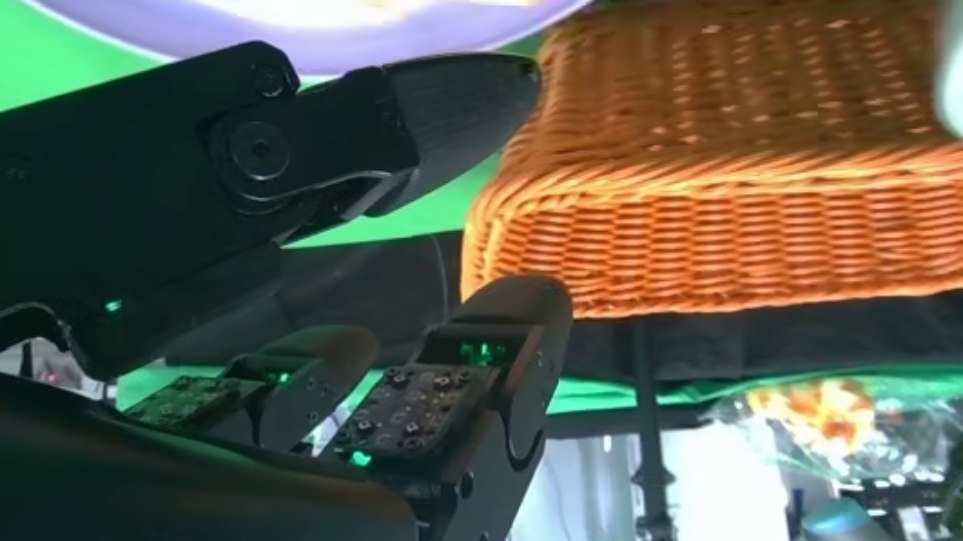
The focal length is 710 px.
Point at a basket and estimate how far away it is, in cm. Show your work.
Location: (722, 162)
Edges: (500, 162), (948, 136)
Size in the image = sqrt((948 - 500)^2 + (162 - 136)^2) = 449 px
Actual size: about 13.3 cm
Depth = focal length * actual size / size in the image = 710 * 13.3 / 449 = 21.0 cm
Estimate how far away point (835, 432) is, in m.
0.868
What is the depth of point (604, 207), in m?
0.366
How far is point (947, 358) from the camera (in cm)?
81.1
